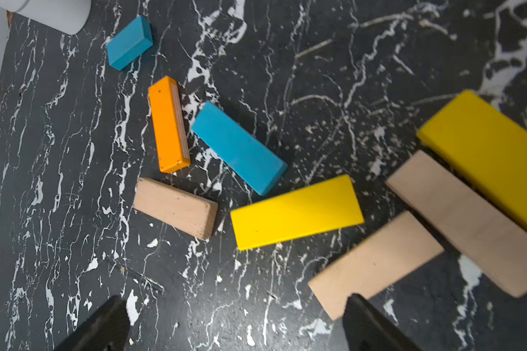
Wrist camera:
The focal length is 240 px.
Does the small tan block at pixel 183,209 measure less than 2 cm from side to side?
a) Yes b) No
b

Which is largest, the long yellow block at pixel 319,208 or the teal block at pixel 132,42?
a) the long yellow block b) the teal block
a

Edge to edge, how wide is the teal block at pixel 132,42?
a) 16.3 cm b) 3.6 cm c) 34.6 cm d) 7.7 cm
b

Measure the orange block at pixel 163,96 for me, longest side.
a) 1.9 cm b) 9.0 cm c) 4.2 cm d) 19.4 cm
b

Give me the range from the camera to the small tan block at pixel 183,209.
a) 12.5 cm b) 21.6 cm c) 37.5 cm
b

